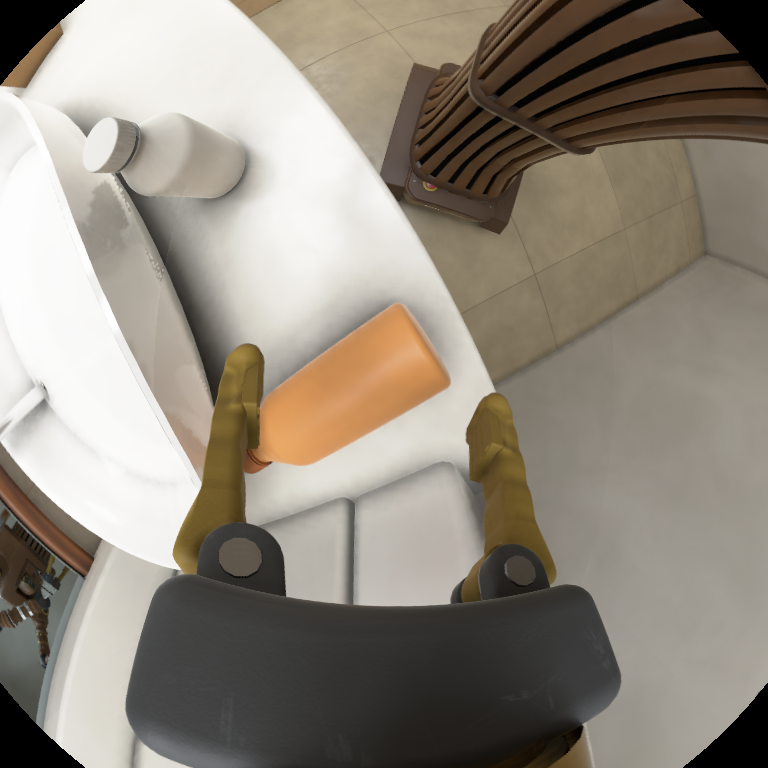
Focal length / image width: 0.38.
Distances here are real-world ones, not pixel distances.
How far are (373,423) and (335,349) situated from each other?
2.35 inches

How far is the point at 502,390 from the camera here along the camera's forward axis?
126.5cm

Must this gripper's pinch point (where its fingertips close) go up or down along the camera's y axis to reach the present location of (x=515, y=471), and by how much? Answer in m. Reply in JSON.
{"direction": "down", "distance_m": 0.027}

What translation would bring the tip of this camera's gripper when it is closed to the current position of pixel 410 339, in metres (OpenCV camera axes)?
(0.021, -0.032, 0.044)

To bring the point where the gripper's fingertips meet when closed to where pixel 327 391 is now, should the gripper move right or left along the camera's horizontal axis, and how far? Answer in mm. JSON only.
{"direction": "left", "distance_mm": 34}

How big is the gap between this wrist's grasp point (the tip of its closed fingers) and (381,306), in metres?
0.121

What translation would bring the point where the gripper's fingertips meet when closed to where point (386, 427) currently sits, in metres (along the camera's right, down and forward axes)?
(0.008, 0.040, 0.165)

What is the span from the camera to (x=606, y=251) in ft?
3.237

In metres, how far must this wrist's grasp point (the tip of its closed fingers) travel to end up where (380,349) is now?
0.057

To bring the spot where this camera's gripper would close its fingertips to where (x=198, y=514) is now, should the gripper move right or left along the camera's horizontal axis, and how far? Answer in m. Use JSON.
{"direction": "left", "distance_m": 0.037}

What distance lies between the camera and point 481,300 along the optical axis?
1117 mm

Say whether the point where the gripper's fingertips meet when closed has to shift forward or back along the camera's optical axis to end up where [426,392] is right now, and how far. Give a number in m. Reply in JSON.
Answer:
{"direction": "forward", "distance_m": 0.062}

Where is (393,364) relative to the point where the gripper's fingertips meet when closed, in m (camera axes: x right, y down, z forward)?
(0.011, -0.017, 0.049)

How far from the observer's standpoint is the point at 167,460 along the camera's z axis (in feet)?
0.999

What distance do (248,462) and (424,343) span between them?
0.637ft

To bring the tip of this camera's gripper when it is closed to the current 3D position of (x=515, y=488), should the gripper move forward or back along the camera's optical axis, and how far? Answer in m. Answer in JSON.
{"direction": "back", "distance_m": 0.048}

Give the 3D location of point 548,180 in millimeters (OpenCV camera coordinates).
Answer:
(661, -817, 847)

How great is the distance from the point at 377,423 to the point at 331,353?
0.198 ft

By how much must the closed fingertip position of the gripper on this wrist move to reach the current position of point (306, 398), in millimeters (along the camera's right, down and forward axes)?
(-50, 6, 68)

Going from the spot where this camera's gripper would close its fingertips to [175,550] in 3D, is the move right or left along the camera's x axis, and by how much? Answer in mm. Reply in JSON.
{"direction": "left", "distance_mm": 39}
